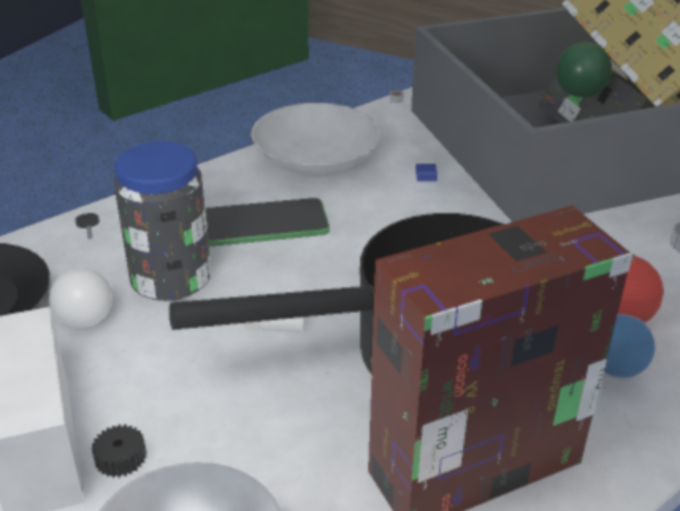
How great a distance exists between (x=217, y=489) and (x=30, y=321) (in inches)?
8.16

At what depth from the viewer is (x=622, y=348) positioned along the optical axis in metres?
0.777

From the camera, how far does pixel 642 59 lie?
1.031 meters

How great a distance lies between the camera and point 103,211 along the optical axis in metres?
1.024

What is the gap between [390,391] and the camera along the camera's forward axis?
0.633 metres

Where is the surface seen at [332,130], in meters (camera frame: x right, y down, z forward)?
(-0.010, -0.161, 1.162)

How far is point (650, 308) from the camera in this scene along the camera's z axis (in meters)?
0.832

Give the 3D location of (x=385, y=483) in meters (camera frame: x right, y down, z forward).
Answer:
(0.035, 0.174, 0.690)

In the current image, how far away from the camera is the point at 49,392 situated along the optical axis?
26.36 inches

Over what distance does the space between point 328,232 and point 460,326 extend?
43.8 cm

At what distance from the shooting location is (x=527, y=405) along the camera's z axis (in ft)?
2.133

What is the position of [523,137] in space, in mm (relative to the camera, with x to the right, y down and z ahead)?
(195, -125, 950)

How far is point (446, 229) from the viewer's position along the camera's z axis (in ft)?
2.834

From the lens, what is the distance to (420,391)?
58.7 cm
